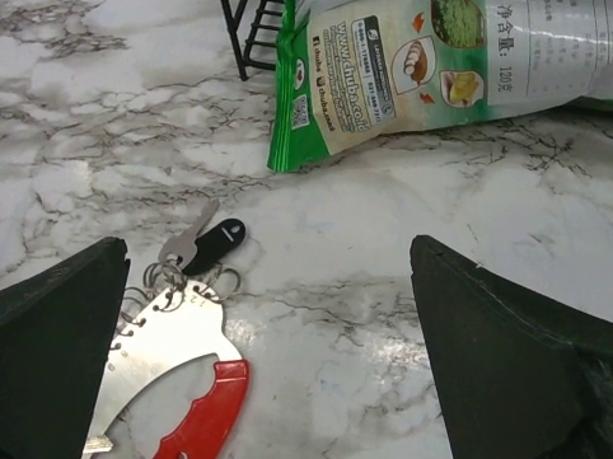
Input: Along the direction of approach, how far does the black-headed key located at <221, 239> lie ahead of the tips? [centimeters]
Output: Around 9.5 centimeters
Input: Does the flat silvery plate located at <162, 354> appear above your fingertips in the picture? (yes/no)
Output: No
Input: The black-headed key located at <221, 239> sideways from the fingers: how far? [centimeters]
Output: Left: 3.3 centimeters
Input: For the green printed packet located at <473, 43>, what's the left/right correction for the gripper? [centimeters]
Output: Right: 10.5 centimeters
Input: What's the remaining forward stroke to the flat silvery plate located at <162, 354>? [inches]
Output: Around 1.2 inches
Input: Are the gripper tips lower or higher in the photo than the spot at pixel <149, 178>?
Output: Lower
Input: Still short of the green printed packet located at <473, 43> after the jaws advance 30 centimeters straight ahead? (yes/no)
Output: No
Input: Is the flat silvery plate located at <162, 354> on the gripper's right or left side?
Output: Left
